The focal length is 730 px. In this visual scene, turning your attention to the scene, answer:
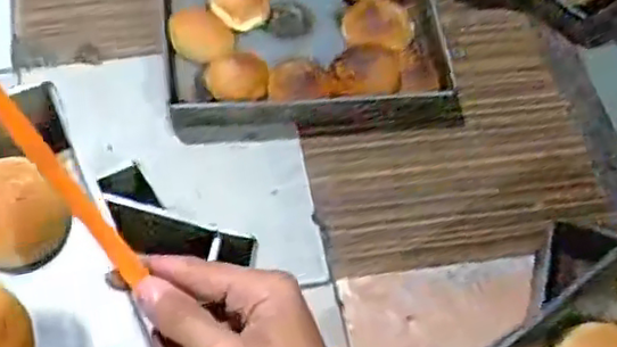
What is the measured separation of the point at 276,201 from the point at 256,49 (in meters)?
0.282

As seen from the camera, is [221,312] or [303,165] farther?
[303,165]

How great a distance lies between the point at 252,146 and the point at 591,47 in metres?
0.550

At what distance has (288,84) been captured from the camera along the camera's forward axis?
108.4cm

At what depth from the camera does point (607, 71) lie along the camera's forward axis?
3.756 feet

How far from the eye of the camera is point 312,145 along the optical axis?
3.409 ft

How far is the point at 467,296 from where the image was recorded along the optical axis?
3.204 ft

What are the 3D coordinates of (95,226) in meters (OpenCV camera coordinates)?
(-0.110, 0.027, 0.362)

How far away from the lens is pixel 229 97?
104.8 cm

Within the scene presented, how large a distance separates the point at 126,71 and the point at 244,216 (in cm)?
27.3

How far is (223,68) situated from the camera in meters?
1.069

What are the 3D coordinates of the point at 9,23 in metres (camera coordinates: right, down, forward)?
(-0.476, -0.240, 1.105)

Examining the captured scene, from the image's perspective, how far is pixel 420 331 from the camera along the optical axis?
3.076 ft

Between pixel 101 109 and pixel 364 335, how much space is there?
47.8 centimetres

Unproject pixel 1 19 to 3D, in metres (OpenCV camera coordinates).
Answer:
(-0.489, -0.246, 1.105)

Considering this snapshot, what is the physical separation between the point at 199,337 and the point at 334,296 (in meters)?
0.635

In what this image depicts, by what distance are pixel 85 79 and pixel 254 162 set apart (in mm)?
276

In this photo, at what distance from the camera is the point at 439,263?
0.996 metres

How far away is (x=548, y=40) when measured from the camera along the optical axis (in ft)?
4.030
